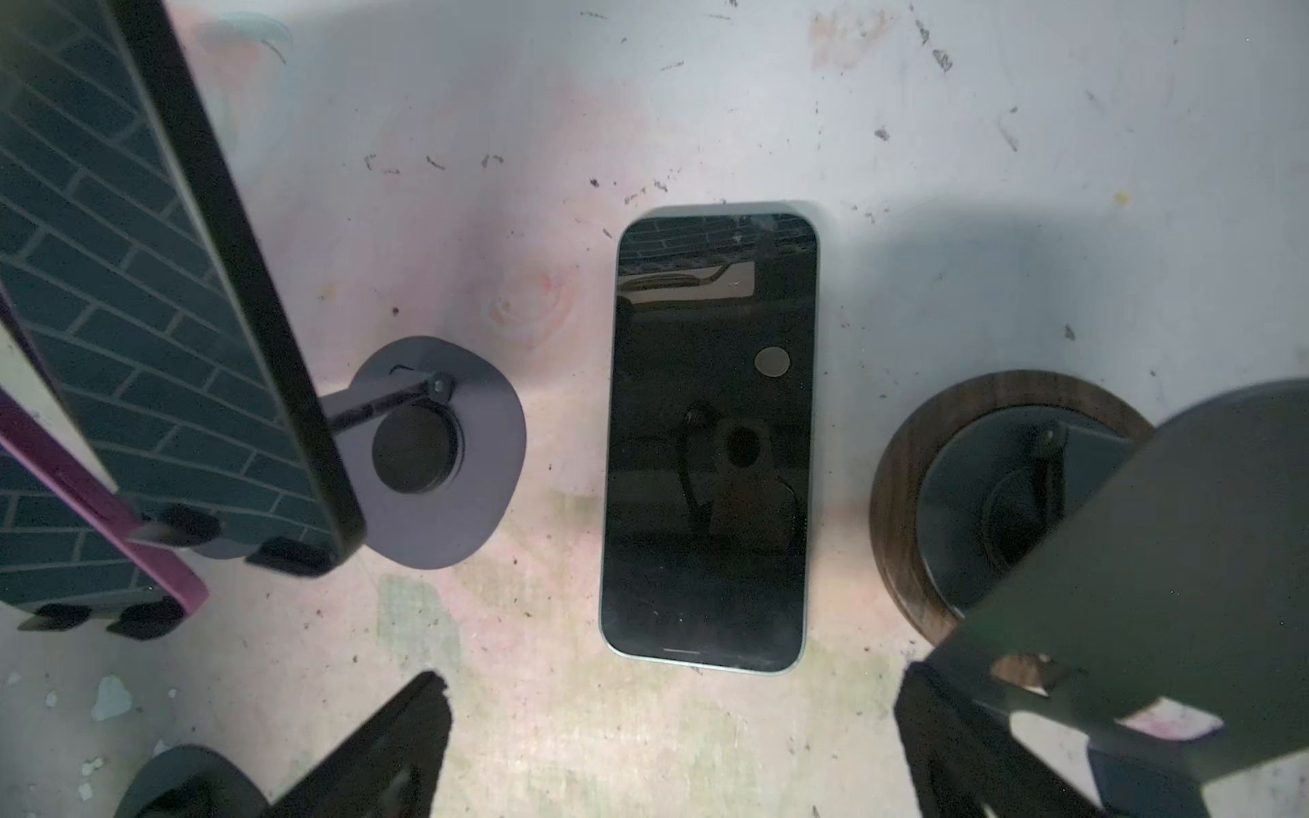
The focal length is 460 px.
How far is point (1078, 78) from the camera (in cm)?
15.9
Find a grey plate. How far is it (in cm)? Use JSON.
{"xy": [1168, 566], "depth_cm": 8.0}
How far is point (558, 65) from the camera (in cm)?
18.7
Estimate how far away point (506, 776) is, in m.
0.172
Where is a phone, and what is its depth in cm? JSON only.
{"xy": [708, 438], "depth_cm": 16.1}
